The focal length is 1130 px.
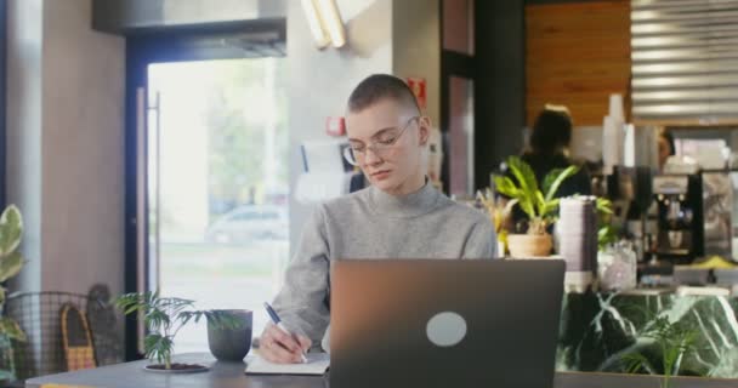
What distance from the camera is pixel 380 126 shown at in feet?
8.18

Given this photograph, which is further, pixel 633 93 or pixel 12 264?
pixel 633 93

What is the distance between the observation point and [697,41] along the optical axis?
6957 millimetres

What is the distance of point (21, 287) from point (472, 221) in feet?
14.4

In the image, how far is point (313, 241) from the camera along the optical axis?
8.66 feet

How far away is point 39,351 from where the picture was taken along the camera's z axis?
6.28m

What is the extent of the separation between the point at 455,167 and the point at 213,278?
1.81 m

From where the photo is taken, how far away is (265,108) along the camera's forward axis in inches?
271

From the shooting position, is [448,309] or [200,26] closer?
[448,309]

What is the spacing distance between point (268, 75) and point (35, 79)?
133 cm

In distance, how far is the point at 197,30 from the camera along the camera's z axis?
265 inches

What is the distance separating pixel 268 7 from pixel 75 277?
194cm

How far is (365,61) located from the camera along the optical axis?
5.96 metres

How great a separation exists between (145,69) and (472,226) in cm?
471

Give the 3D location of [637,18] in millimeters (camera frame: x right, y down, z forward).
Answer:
(1674, -1092, 7008)

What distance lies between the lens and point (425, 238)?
2.62 m

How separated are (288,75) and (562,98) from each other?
2.01 metres

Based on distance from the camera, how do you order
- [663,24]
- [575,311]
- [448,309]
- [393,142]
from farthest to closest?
[663,24], [575,311], [393,142], [448,309]

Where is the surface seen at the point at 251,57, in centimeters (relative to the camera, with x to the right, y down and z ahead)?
(-69, -81, 664)

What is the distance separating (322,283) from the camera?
2.62m

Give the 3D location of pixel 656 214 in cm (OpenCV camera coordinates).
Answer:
(173, 12, 679)

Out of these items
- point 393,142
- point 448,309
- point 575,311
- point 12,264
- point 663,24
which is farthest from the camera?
point 663,24

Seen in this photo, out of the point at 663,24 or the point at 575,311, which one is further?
the point at 663,24
